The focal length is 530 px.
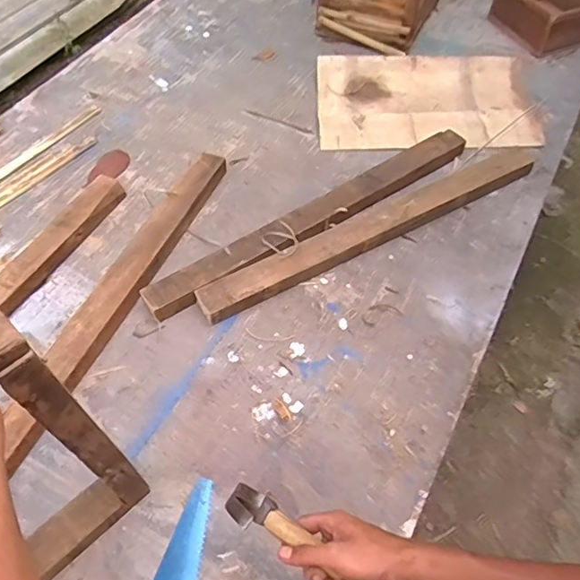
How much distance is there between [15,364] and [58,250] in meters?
0.645

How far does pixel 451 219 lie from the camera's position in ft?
3.544

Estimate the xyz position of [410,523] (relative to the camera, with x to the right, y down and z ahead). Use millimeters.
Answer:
(170, 332, 733)

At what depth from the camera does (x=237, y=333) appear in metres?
0.918

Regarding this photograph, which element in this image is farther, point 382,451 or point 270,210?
point 270,210

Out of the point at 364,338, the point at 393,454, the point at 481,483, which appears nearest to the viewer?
the point at 393,454

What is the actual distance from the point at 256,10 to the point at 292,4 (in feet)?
0.342

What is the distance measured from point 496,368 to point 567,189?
873 millimetres

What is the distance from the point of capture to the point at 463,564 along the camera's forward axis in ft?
1.537

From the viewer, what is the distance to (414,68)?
4.413ft

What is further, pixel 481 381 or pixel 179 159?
pixel 481 381

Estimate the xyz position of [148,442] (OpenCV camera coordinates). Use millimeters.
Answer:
(-221, 239, 803)

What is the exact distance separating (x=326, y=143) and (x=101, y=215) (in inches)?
20.27

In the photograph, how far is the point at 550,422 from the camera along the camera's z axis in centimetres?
158.1

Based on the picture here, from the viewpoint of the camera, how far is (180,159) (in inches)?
47.15

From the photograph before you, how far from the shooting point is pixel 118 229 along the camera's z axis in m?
1.067

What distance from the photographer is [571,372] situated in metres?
1.671

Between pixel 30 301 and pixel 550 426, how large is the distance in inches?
57.12

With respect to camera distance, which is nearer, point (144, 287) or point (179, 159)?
point (144, 287)

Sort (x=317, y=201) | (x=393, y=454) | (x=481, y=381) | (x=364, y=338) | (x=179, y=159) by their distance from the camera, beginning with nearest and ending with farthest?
(x=393, y=454), (x=364, y=338), (x=317, y=201), (x=179, y=159), (x=481, y=381)

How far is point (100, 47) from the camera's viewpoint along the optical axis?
4.661 feet

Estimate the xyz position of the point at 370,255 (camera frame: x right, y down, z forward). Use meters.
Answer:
(0.155, -0.065, 1.029)

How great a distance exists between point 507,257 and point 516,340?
81.8 centimetres
